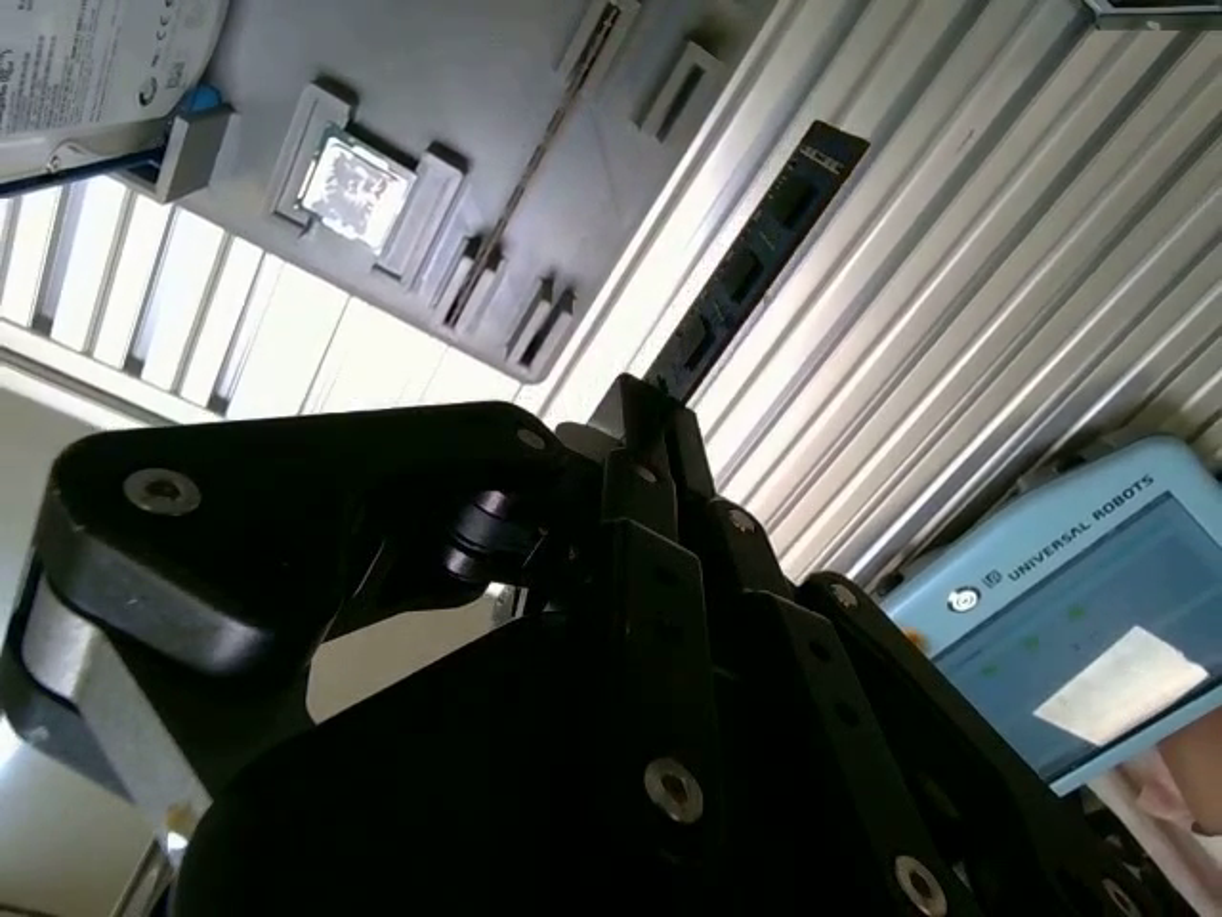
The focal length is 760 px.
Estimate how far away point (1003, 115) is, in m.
0.307
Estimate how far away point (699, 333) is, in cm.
15.1
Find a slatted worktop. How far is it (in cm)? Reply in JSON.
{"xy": [955, 251], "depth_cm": 33.4}
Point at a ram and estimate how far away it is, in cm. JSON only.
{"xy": [764, 230], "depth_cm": 14.3}
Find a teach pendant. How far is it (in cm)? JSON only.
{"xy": [1089, 612], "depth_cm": 40.1}
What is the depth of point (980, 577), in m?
0.382
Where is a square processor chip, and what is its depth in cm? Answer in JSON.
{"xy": [358, 186], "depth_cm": 29.7}
